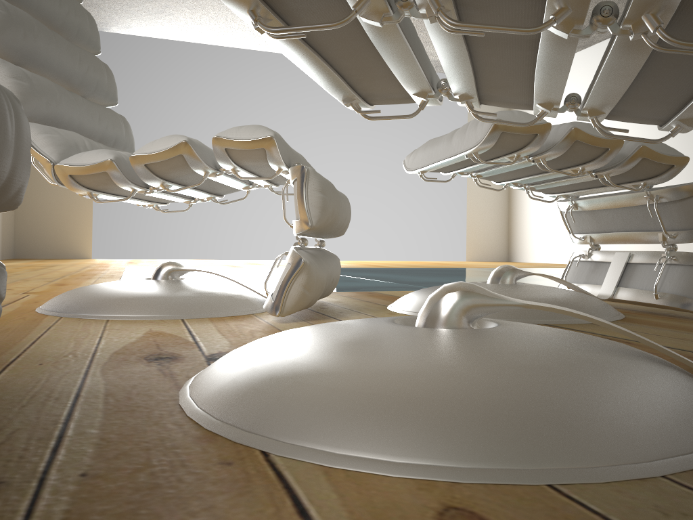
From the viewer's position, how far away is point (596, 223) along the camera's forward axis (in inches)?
63.9

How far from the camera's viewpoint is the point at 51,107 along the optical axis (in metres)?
1.29

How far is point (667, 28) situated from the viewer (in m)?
0.47

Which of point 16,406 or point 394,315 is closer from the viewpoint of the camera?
point 16,406

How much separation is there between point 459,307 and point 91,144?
40.4 inches

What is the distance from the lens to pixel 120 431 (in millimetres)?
464

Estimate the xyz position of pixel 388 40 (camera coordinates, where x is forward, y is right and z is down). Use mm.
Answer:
(586, 41, -196)

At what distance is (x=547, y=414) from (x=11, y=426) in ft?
1.34

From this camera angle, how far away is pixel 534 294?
1.30 meters

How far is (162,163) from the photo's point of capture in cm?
118

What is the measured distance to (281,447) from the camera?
0.42 m

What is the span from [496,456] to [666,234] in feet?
3.84

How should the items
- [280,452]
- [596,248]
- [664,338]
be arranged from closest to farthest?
[280,452]
[664,338]
[596,248]

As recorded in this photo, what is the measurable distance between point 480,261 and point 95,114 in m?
6.96

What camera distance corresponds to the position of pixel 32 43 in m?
1.31

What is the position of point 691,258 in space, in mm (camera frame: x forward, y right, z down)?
(1323, 762, 37)

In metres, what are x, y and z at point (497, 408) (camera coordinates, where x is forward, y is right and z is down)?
(0.42, 0.11, 0.12)

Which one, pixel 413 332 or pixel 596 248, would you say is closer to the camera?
pixel 413 332

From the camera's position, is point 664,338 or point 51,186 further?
point 51,186

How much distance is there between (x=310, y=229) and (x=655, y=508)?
846mm

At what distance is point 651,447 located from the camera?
1.33 ft

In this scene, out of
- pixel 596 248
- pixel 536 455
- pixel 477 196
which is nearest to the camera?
pixel 536 455

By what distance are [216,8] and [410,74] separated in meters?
5.65
